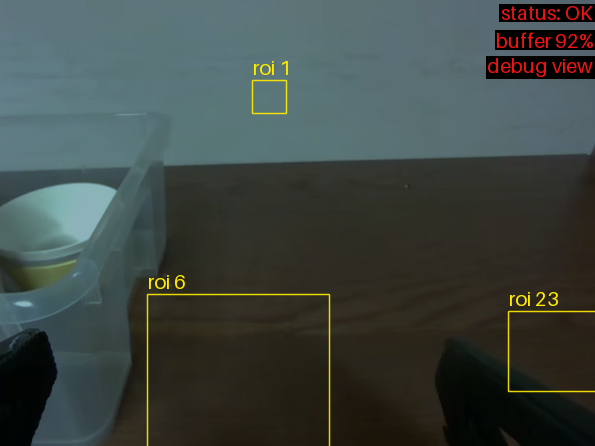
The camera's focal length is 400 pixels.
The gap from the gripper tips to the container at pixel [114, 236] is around 13.7 cm.
